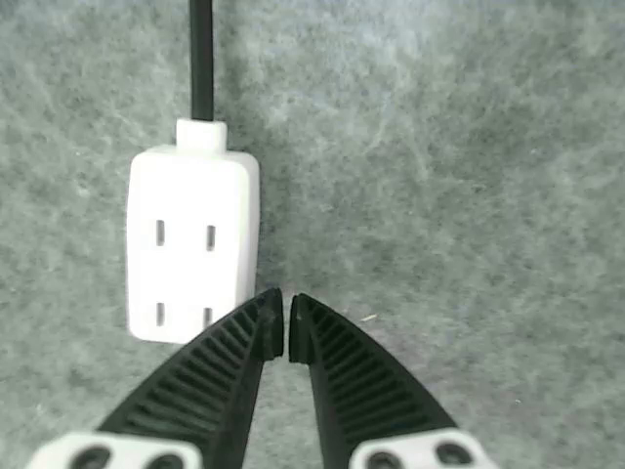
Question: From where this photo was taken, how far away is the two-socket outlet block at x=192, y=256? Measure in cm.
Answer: Approximately 10.5 cm

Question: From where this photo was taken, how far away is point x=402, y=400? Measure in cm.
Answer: Approximately 8.9 cm

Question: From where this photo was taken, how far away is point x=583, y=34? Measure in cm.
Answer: Approximately 10.8 cm

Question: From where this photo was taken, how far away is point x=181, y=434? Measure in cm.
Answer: Approximately 7.8 cm

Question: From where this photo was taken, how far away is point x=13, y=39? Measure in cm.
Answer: Approximately 11.3 cm

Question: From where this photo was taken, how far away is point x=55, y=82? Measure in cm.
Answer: Approximately 11.5 cm

